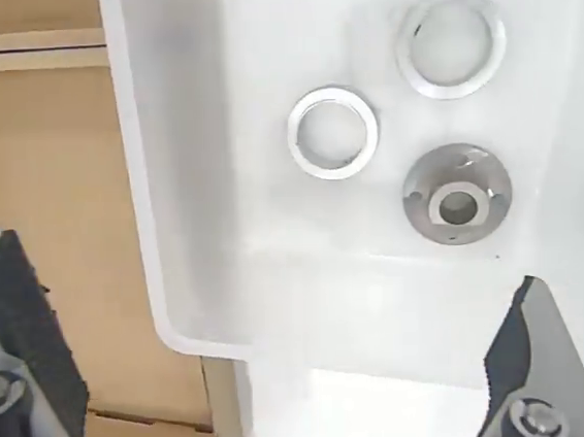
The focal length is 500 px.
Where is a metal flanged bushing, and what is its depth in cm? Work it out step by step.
Location: (457, 189)
Opposite edges: (402, 194), (511, 194)
Apparent size = 511 − 402 = 109 px
Real size ≈ 5.5 cm
Distance = focal length × real size / apparent size = 500 × 5.5 / 109 = 25.2 cm
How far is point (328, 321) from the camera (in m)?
0.255
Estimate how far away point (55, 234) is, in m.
0.356
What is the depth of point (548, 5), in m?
0.219
